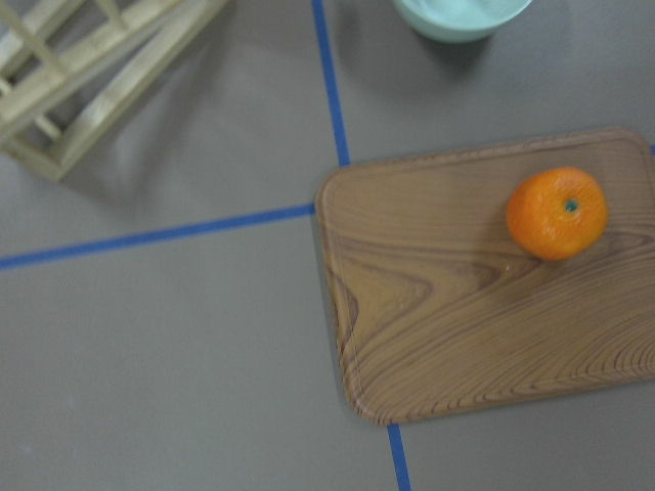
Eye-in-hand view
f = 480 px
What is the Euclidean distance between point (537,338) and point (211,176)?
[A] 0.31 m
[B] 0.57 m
[A]
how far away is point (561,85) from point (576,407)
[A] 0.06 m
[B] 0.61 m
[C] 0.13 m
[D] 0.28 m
[D]
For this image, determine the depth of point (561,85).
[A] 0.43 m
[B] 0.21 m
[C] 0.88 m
[A]
